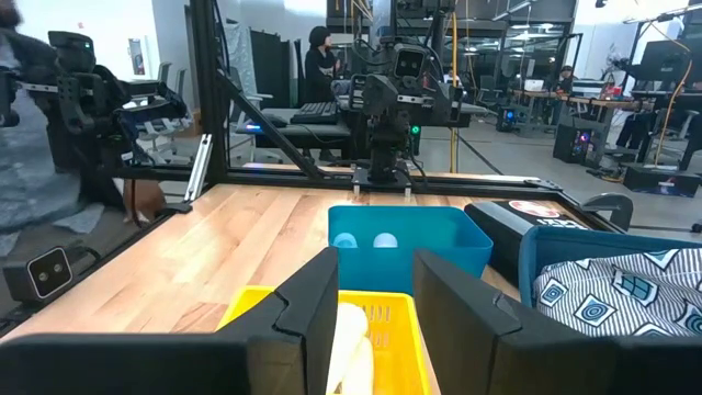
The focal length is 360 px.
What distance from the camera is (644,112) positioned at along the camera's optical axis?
162.94 inches

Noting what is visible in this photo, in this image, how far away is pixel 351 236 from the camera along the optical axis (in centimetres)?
48.8

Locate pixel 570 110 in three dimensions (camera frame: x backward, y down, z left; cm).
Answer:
(-478.8, -122.3, -302.7)

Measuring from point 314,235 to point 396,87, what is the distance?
322 mm

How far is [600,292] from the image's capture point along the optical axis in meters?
0.243

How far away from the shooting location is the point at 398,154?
2.481ft

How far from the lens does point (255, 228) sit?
57.1cm

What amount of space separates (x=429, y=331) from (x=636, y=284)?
0.231m

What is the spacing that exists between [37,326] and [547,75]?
577.5 centimetres

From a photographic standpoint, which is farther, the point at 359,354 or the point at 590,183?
the point at 590,183

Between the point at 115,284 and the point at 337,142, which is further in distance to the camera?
the point at 337,142

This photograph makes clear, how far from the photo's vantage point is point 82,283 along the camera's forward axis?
412 millimetres

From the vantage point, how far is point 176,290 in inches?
16.02

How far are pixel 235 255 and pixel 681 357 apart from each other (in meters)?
0.494

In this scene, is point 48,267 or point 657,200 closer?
point 48,267

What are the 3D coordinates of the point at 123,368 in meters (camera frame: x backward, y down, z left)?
(-0.035, 0.017, 0.022)

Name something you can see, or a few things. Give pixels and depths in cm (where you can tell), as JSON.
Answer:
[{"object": "yellow basket", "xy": [400, 328], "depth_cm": 30.0}, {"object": "person", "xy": [32, 131]}]

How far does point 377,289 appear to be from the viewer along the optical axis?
0.401 metres
